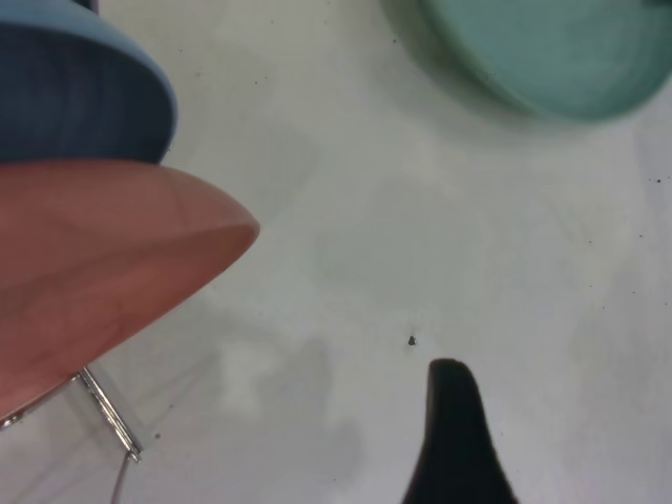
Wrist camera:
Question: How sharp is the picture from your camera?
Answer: The specks on the pale surface are fairly sharp, but the green object at the top right and the dark shape at the bottom are blurry.

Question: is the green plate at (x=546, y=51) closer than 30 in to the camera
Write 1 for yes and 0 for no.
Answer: 1

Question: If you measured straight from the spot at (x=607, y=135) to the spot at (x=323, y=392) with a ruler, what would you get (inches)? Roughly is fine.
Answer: My estimate is 9 in.

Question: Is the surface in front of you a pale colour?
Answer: Yes, it's whitish.

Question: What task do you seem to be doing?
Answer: Possibly handling or racking dishes.

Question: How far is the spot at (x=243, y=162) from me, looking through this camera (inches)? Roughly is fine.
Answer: Depth: 12 in.

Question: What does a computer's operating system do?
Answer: It manages the computer's hardware and lets other programs run on it.

